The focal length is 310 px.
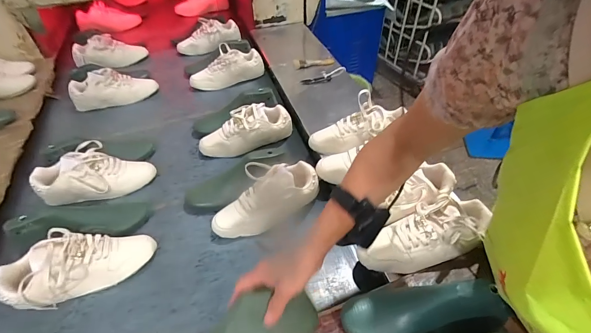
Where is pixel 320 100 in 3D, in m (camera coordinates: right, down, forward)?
(0.078, -0.207, 0.972)

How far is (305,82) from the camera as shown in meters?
1.011

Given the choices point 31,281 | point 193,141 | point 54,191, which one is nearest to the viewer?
point 31,281

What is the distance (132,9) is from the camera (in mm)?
1455

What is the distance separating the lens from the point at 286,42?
1316mm

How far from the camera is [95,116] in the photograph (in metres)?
0.960

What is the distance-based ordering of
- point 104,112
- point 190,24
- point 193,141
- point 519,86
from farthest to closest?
point 190,24
point 104,112
point 193,141
point 519,86

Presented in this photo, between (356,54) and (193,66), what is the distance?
41.80 inches

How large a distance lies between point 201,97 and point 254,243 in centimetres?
58.2

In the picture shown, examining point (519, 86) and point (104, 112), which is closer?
point (519, 86)

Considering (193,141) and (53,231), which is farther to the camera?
(193,141)

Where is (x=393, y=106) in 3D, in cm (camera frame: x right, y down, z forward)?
(65.1, -40.1, 205.3)

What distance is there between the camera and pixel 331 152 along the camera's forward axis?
758 mm

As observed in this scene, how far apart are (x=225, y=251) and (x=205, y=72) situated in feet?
2.106

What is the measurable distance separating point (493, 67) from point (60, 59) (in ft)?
4.605

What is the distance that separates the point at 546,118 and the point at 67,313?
2.435 ft

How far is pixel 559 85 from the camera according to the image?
0.616ft

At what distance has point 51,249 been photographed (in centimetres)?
56.5

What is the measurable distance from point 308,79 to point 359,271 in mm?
671

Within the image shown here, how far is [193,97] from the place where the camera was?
1012 mm

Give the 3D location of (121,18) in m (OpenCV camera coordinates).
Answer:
(-0.766, -0.649, 1.358)

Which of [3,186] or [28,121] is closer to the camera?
[3,186]

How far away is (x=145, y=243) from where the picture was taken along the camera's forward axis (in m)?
0.629
